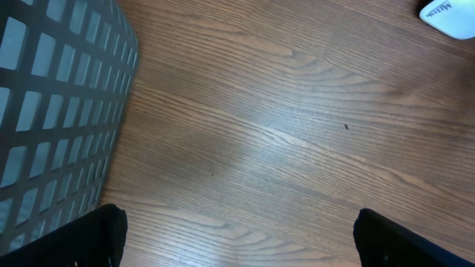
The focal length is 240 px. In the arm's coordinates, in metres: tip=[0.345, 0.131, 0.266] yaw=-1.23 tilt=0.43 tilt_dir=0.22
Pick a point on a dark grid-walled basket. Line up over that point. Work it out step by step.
Dark grid-walled basket: pixel (70, 55)
Where the gripper would land: (227, 150)
Offset right in the image: about -0.123 m
Offset up in the image: about 0.089 m
Image right, in the arm's axes = (cos(yaw), sin(yaw)) = (cos(-1.23), sin(-1.23)) = (0.334, -0.942)
Image up, in the arm's axes = (-sin(yaw), cos(yaw)) = (0.942, 0.334)
Move = offset right * image right + offset up * image up = -0.123 * (0.334, -0.942) + 0.089 * (0.942, 0.334) = (0.043, 0.146) m
New position = tip + move = (0.345, 0.131) + (0.043, 0.146) = (0.388, 0.277) m
Length of the move = sqrt(0.043^2 + 0.146^2) = 0.152 m
Lined up already (within 0.02 m)? 0.152 >= 0.02, so no
